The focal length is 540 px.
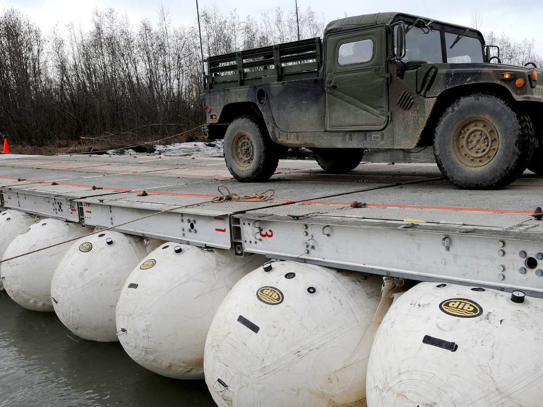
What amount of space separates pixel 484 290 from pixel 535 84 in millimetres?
2594

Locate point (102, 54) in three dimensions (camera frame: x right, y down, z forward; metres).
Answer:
(-9.49, -8.36, 31.46)

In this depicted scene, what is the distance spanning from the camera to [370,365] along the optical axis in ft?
10.5

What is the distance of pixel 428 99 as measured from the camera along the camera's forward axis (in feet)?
17.6

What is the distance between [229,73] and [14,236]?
4026 mm

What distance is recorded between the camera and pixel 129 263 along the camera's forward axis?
603 cm

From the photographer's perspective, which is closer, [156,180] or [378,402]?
[378,402]

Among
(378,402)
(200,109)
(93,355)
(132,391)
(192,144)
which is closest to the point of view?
(378,402)

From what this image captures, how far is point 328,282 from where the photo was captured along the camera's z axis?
3.93 m

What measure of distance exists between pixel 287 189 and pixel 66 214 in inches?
123

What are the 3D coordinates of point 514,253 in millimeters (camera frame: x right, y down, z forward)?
(1424, 294, 3054)

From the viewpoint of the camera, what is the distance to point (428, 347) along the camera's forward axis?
285 cm

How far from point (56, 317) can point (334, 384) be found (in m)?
5.20

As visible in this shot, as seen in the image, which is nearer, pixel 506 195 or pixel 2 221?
pixel 506 195

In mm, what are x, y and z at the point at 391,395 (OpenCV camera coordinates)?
(672, 1075, 2913)

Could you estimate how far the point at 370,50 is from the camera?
5830 millimetres

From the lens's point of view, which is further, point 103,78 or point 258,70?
point 103,78

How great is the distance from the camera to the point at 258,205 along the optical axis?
17.1 ft

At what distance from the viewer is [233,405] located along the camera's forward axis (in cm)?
379

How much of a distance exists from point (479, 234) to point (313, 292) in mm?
1253

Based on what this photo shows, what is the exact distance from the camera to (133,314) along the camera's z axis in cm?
490

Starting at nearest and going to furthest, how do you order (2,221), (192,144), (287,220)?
(287,220), (2,221), (192,144)

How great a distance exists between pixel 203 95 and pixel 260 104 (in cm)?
109
